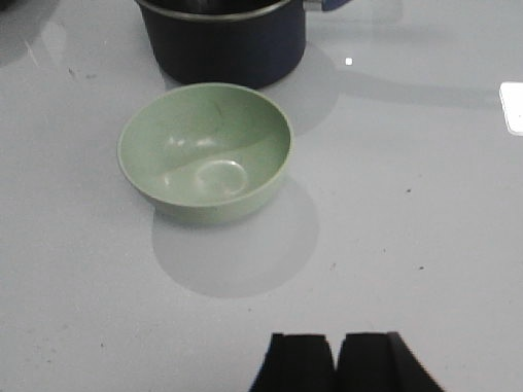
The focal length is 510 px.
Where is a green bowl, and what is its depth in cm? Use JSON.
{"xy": [204, 151], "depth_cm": 47.0}
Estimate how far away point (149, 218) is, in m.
0.42
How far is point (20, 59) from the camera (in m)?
0.53
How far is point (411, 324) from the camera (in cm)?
37.8
